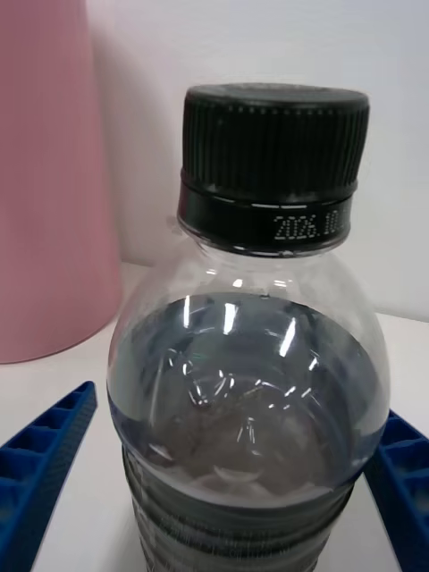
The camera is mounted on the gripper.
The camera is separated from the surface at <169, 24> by 24 cm.
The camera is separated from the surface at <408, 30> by 21 cm.
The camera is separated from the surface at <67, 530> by 16 cm.
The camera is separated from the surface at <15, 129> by 18 cm.
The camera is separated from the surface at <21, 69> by 17 cm.
